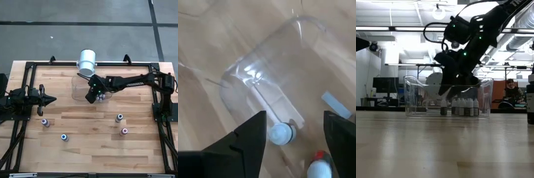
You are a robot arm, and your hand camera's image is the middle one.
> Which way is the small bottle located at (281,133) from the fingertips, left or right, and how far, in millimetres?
left by 11 millimetres
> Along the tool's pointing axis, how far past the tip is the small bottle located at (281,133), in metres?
0.007 metres
